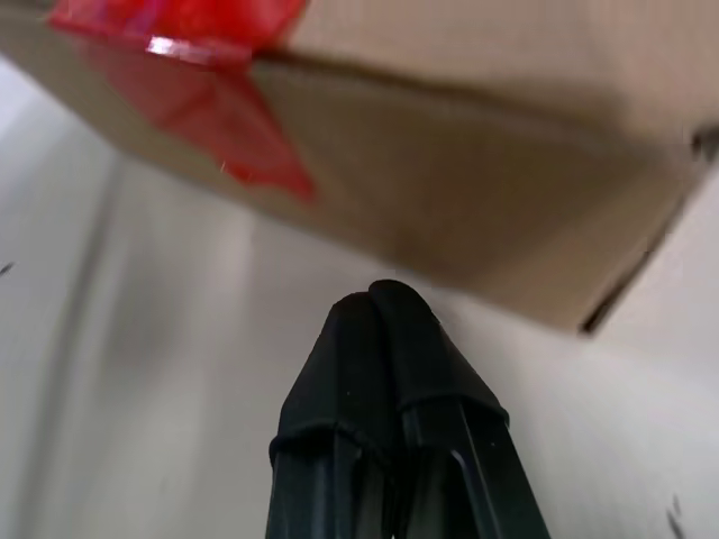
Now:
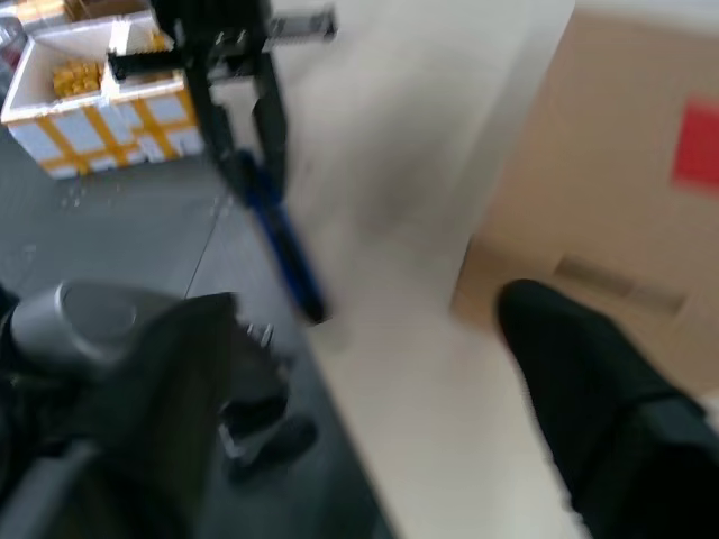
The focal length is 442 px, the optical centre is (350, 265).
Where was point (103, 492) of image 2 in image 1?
on the gripper
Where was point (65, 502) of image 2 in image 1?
on the gripper
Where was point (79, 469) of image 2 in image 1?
on the gripper
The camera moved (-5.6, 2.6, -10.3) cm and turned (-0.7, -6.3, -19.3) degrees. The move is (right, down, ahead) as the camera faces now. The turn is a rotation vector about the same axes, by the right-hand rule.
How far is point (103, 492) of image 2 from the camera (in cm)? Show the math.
In image 1: it moves with the camera, so can't triangulate
Depth by eye ≈ 5.4 cm
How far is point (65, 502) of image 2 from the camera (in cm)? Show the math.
In image 1: it moves with the camera, so can't triangulate
Depth by eye ≈ 4.9 cm
